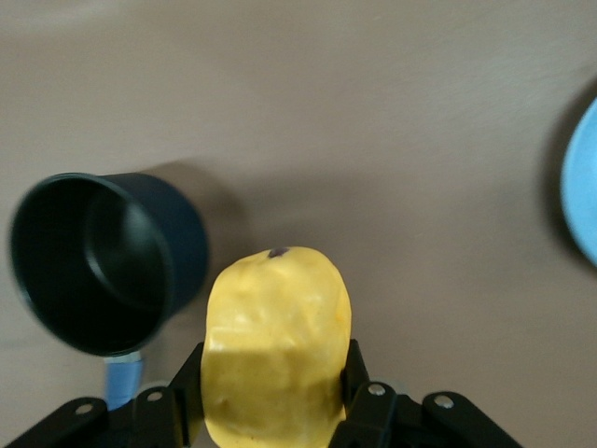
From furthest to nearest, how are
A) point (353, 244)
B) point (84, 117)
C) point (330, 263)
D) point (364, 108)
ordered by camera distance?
point (84, 117), point (353, 244), point (364, 108), point (330, 263)

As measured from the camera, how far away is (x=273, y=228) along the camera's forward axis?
0.36 m

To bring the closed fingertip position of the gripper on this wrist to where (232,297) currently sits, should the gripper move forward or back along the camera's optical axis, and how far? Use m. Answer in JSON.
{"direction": "back", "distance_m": 0.036}

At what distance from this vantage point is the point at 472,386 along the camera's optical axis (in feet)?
1.13

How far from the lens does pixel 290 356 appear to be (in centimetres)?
12.0

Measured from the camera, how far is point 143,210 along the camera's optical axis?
11.56 inches

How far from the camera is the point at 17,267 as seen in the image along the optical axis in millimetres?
337

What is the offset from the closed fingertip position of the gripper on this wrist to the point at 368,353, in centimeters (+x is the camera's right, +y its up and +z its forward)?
(8.0, -6.9, 19.9)

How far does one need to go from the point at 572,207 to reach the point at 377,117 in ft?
0.55

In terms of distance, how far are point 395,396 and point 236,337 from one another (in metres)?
0.06

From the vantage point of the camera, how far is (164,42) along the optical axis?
0.34m

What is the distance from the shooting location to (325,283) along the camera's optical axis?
131 millimetres

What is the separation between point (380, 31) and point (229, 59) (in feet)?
0.45

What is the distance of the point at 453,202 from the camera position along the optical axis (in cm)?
31.6

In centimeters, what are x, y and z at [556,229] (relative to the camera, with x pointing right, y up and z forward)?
(21.5, -0.3, 30.0)

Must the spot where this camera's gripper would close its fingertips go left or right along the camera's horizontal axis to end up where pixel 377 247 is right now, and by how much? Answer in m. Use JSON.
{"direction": "right", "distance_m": 0.083}

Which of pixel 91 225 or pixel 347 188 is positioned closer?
pixel 347 188

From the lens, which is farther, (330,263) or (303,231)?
(303,231)

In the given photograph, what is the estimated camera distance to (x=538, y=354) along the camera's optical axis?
1.066ft

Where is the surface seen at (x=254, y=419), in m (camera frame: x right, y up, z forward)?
(-0.016, -0.066, 0.122)

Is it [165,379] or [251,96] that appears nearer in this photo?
[251,96]

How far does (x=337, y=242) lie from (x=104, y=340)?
248 millimetres

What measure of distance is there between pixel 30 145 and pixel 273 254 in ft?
1.34

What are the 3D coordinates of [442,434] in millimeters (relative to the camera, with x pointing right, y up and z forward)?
(39, -57, 97)

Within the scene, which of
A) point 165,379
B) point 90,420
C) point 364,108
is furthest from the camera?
point 165,379

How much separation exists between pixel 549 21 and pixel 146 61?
1.152 ft

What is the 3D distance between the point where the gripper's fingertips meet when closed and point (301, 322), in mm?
51
